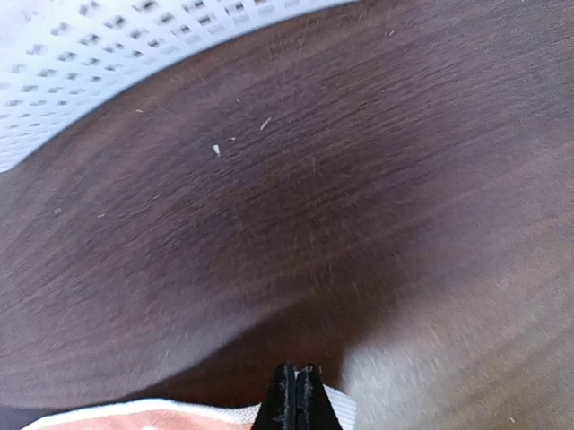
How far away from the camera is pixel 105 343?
13.6cm

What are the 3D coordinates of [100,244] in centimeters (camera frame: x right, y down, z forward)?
(-9.8, 1.6, 13.5)

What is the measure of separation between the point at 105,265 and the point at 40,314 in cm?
7.9

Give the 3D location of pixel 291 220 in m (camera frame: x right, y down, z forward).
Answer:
(0.000, 0.003, 0.123)

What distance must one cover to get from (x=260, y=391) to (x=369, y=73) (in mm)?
151

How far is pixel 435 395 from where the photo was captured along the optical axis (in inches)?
4.52

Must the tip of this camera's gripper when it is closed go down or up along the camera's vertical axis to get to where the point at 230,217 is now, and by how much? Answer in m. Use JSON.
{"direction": "up", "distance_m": 0.053}

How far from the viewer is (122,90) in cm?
12.9

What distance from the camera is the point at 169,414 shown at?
0.130 m

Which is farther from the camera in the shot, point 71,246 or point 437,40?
point 71,246

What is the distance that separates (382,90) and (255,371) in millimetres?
136

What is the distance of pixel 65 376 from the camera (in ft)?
0.465

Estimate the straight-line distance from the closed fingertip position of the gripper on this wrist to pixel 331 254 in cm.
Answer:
5.0

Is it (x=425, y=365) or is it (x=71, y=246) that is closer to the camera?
(x=425, y=365)

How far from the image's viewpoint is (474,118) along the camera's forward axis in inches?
4.44

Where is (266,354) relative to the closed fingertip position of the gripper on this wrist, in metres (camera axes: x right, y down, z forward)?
(-0.013, 0.008, 0.032)

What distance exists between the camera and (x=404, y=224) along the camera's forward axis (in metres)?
0.117

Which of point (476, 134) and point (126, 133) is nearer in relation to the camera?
point (476, 134)

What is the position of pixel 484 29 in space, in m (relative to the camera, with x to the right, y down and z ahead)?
(0.096, -0.092, 0.111)

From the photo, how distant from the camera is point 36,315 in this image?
0.144 m

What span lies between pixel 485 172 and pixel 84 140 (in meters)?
0.200

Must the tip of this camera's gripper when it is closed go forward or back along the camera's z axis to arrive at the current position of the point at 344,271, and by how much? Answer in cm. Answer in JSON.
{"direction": "forward", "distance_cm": 2.8}

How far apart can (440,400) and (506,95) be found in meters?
0.148

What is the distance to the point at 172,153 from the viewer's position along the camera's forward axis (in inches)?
5.11

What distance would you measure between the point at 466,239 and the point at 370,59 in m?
0.088
